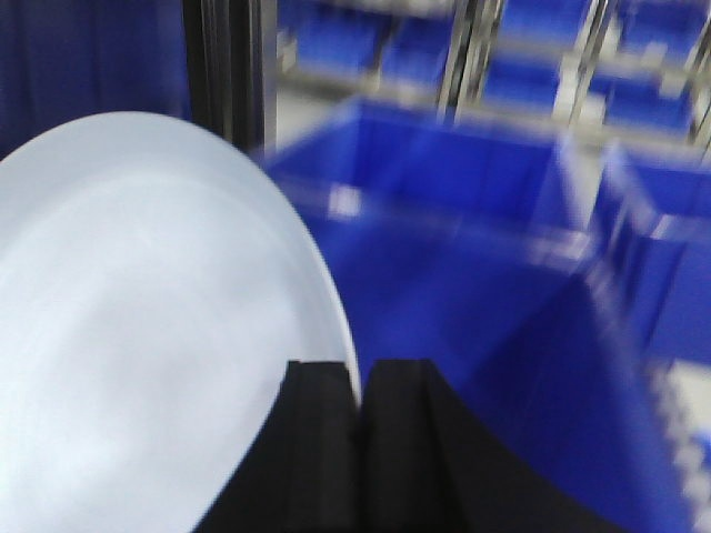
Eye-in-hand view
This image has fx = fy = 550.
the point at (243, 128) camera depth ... 758 millimetres.
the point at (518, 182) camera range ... 834 millimetres.
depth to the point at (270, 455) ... 82 millimetres.
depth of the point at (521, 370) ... 472 millimetres.
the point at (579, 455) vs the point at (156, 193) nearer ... The point at (156, 193).
